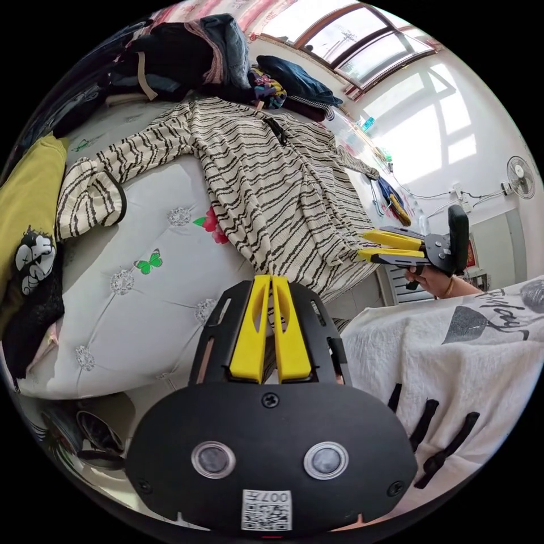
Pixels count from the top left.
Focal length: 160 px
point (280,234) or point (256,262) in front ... Point (256,262)
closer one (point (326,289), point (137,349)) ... Point (137,349)
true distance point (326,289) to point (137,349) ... 32.1cm
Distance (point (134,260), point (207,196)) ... 15.2cm
